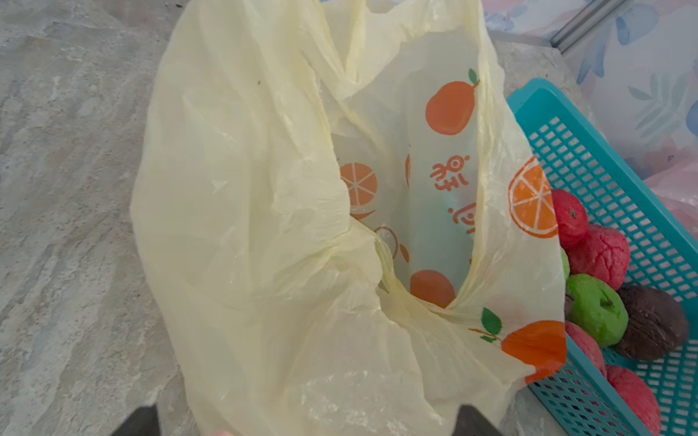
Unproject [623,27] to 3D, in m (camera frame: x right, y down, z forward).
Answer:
(0.472, -0.314, 0.722)

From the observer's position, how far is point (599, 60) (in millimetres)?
760

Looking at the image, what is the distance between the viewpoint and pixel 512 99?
43.0 cm

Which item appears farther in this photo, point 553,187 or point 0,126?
point 553,187

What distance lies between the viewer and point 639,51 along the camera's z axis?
2.323ft

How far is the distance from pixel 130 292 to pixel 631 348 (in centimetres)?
52.5

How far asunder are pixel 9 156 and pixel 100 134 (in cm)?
6.6

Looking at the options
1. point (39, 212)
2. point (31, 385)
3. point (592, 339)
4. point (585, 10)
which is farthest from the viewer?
point (585, 10)

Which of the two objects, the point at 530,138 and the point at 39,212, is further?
the point at 530,138

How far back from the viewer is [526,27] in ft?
2.404

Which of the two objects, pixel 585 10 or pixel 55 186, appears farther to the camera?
pixel 585 10

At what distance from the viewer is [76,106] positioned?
1.021ft

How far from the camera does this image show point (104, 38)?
34.4cm

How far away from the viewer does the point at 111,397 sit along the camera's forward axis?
0.846 feet

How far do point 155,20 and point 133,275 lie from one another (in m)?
0.251

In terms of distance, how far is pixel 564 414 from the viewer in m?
0.409

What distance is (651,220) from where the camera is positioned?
1.590 ft

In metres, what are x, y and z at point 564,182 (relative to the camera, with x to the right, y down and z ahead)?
(0.260, -0.043, 0.510)

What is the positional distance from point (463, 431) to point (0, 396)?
11.30 inches

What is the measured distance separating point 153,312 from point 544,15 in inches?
30.45

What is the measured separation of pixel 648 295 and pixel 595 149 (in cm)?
16.6

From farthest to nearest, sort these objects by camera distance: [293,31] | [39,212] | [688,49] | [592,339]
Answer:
[688,49], [592,339], [39,212], [293,31]

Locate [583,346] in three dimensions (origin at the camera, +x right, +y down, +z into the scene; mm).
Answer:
(213, 109, 392)
